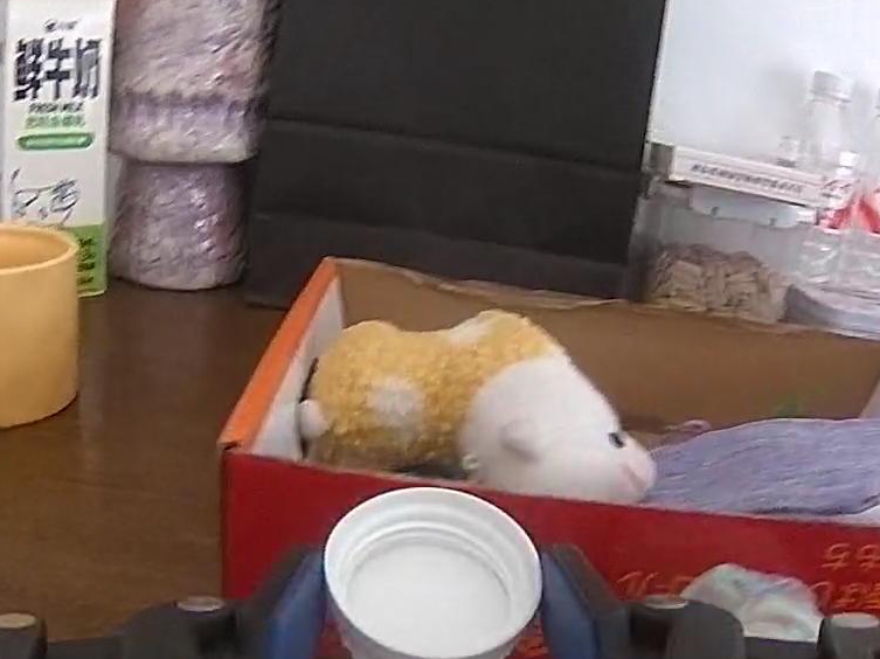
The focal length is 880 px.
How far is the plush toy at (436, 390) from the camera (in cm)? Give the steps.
True size ≈ 11.7 cm
Endpoints: (313, 371), (617, 418)
Apparent size = sqrt((617 - 313)^2 + (418 - 371)^2) = 308 px
Distance = focal length * true size / apparent size = 880 * 11.7 / 308 = 33.4 cm
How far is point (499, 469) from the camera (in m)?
0.28
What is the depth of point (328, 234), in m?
0.59
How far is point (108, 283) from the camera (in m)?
0.60
